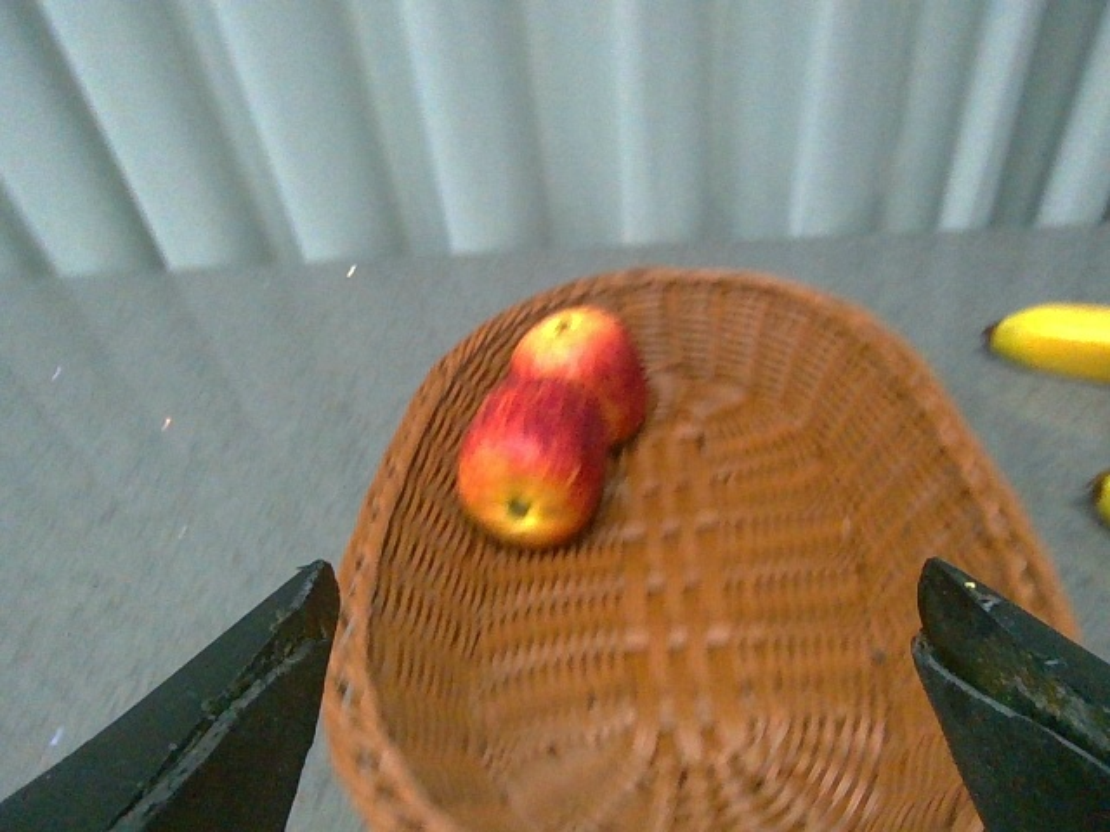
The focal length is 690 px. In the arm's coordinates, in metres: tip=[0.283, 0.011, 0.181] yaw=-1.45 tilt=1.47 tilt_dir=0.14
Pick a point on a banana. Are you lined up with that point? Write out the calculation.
Banana: at (1062, 338)
Spot straight below the gripper: below the picture
Offset right in the picture: about 0.257 m
Offset up in the picture: about 0.267 m
Picture right, in the arm's axes = (cos(yaw), sin(yaw)) = (cos(-1.45), sin(-1.45)) = (0.121, -0.993)
Picture up, in the arm's axes = (-sin(yaw), cos(yaw)) = (0.993, 0.121)
Move = offset right * picture right + offset up * picture up = 0.257 * (0.121, -0.993) + 0.267 * (0.993, 0.121) = (0.296, -0.223) m
Target = tip + move = (0.283, 0.011) + (0.296, -0.223) = (0.579, -0.212) m
Distance to move = sqrt(0.296^2 + (-0.223)^2) = 0.371 m
Lined up (within 0.02 m)? 0.371 >= 0.02, so no
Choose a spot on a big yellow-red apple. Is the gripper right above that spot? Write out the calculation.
Big yellow-red apple: at (533, 451)
Spot straight below the gripper: below the picture
Offset right in the picture: about -0.029 m
Offset up in the picture: about 0.152 m
Picture right, in the arm's axes = (cos(yaw), sin(yaw)) = (cos(-1.45), sin(-1.45)) = (0.121, -0.993)
Picture up, in the arm's axes = (-sin(yaw), cos(yaw)) = (0.993, 0.121)
Move = offset right * picture right + offset up * picture up = -0.029 * (0.121, -0.993) + 0.152 * (0.993, 0.121) = (0.147, 0.047) m
Target = tip + move = (0.283, 0.011) + (0.147, 0.047) = (0.430, 0.058) m
Distance to move = sqrt(0.147^2 + 0.047^2) = 0.154 m
Lined up (within 0.02 m)? 0.154 >= 0.02, so no
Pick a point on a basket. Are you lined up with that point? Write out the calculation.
Basket: at (696, 666)
Spot straight below the gripper: below the picture
Offset right in the picture: about 0.027 m
Offset up in the picture: about 0.088 m
Picture right, in the arm's axes = (cos(yaw), sin(yaw)) = (cos(-1.45), sin(-1.45)) = (0.121, -0.993)
Picture up, in the arm's axes = (-sin(yaw), cos(yaw)) = (0.993, 0.121)
Move = offset right * picture right + offset up * picture up = 0.027 * (0.121, -0.993) + 0.088 * (0.993, 0.121) = (0.091, -0.016) m
Target = tip + move = (0.283, 0.011) + (0.091, -0.016) = (0.374, -0.005) m
Distance to move = sqrt(0.091^2 + (-0.016)^2) = 0.092 m
Lined up (within 0.02 m)? 0.092 >= 0.02, so no
